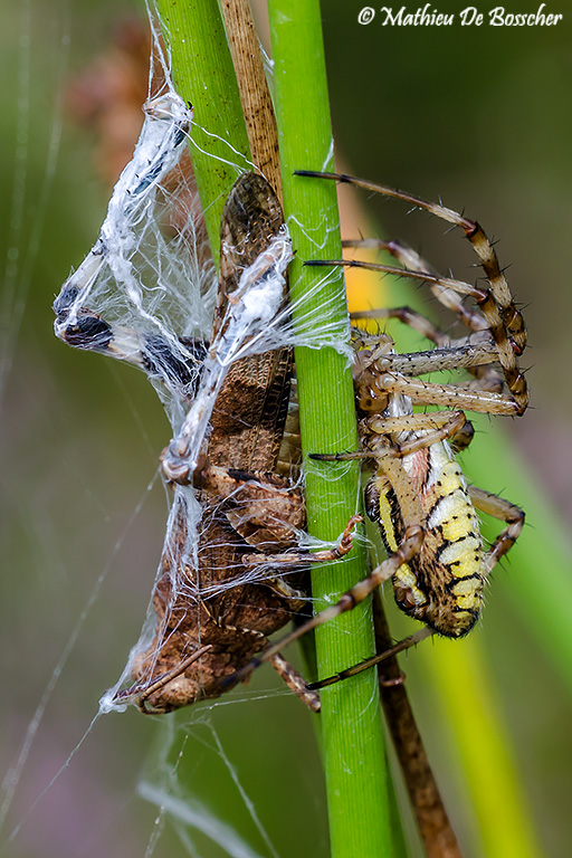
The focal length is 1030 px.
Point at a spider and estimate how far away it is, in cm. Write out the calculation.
Position in the image: (423, 448)
Edge pixels: (410, 645), (441, 207)
Size in the image = √((441 - 410)² + (645 - 207)²) = 439 px
True size ≈ 2.3 cm
Distance from the camera = focal length × true size / size in the image = 1030 × 2.3 / 439 = 5.4 cm
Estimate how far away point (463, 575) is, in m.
0.054
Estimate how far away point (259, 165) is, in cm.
4.5
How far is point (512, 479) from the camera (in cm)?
5.5
